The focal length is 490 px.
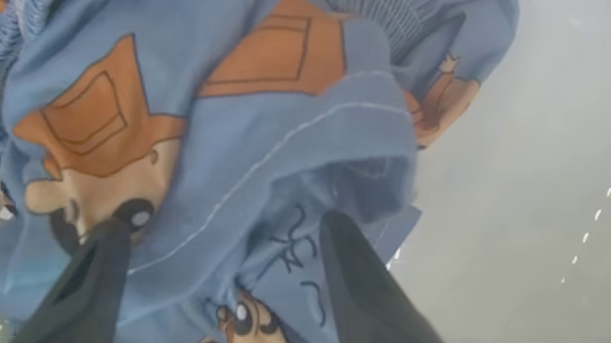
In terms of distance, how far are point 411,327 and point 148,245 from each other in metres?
0.053

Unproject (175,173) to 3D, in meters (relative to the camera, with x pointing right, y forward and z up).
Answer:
(-0.026, 0.098, -0.001)

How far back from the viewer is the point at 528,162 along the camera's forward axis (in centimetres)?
15.4

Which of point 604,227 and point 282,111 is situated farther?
point 604,227

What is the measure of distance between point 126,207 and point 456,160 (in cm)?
10.2

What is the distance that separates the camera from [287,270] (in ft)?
0.369

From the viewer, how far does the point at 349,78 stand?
0.099 metres

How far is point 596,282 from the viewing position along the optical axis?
0.167 metres

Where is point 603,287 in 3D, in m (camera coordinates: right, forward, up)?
(0.092, 0.168, -0.036)

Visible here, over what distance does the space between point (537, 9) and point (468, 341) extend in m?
0.107

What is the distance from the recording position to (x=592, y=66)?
144 mm

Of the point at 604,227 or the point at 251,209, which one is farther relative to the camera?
the point at 604,227

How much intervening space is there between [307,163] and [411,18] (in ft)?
0.172

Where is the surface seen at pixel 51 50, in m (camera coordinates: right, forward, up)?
(-0.055, 0.100, 0.026)

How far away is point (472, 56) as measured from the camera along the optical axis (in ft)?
0.401

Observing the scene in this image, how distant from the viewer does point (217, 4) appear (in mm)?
101

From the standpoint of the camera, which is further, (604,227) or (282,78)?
(604,227)

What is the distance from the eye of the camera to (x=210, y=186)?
97 millimetres

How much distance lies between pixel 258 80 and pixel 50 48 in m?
0.047

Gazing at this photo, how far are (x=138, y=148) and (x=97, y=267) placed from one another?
25mm

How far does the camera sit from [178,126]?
96mm
